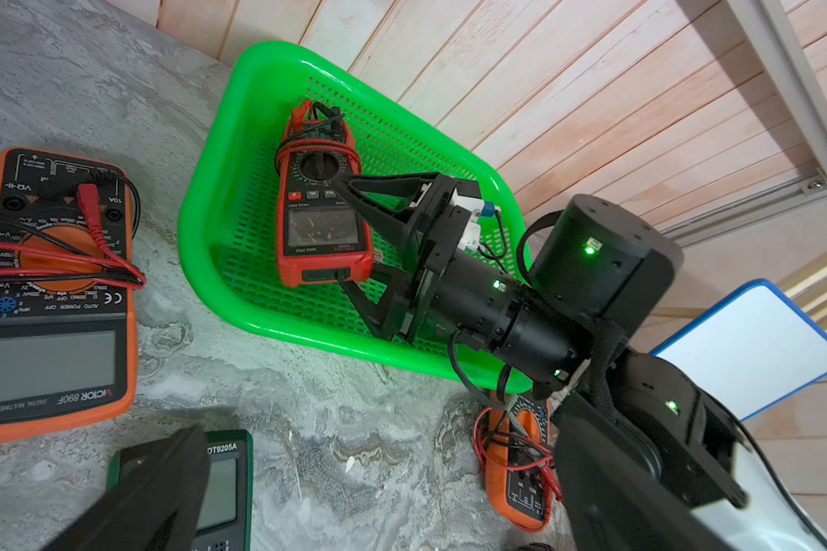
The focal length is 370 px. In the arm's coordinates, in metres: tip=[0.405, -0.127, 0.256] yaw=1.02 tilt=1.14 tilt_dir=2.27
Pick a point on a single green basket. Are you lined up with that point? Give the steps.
Single green basket: pixel (205, 209)
Where the gripper would land if lowered vertically: (186, 465)
Offset right in the picture: about -0.041 m, ignoring height (the point only appears right of the landing spot because of the viewpoint)
Offset up in the picture: about 0.138 m
Picture right, in the arm's axes = (cos(yaw), sin(yaw)) = (cos(1.02), sin(1.02)) = (0.523, 0.852)
Picture up, in the arm's axes = (-sin(yaw), cos(yaw)) = (-0.852, 0.523)
Move = offset right * picture right + offset up * picture up = -0.041 * (0.523, 0.852) + 0.138 * (-0.852, 0.523) = (-0.139, 0.037) m
Goal = tip + move = (0.405, -0.127) + (-0.139, 0.037) = (0.266, -0.090) m
Distance to move = sqrt((-0.139)^2 + 0.037^2) = 0.144 m
Lined up (within 0.02 m)? 0.144 >= 0.02, so no
